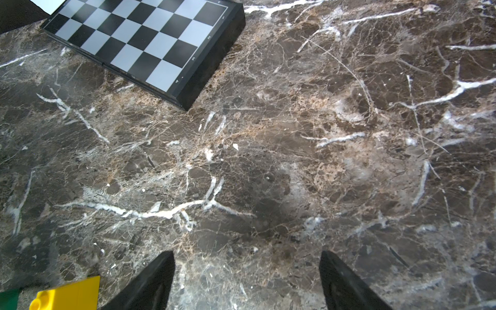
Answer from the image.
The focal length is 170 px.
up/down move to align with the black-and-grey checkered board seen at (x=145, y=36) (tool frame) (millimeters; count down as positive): -119
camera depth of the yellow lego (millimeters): 148
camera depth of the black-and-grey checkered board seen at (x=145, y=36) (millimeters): 222
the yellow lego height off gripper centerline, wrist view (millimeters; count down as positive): 76
